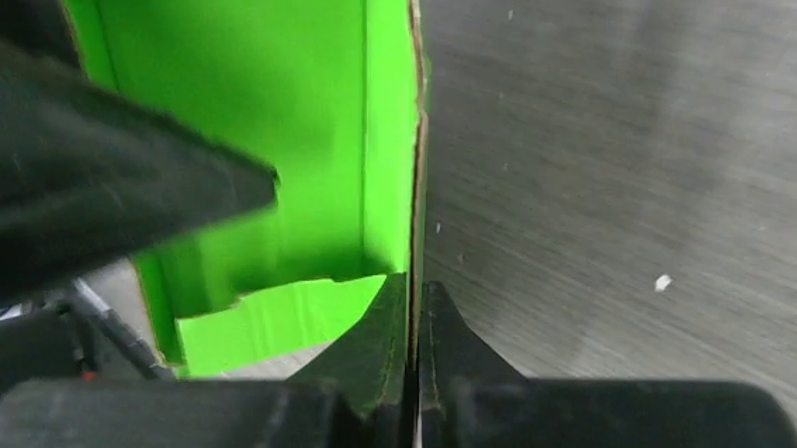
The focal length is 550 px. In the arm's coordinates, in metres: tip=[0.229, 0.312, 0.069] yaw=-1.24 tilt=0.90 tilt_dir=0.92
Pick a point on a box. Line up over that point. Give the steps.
Box: pixel (284, 52)
Spot straight below the gripper: (502, 256)
Error right in the image ~ -0.038 m
Error up in the image ~ 0.064 m
Image right, in the arm's axes = (cos(yaw), sin(yaw)) = (cos(-1.24), sin(-1.24)) = (0.325, -0.946)
Image up, in the arm's axes = (-sin(yaw), cos(yaw)) = (0.946, 0.325)
Move = error right * image right + error up * image up = -0.038 * (0.325, -0.946) + 0.064 * (0.946, 0.325) = (0.048, 0.057) m
Goal = tip + move = (0.229, 0.312) + (0.048, 0.057) = (0.277, 0.369) m
Distance to move = sqrt(0.048**2 + 0.057**2) = 0.075 m
Lined up already (within 0.02 m)? 0.075 >= 0.02, so no
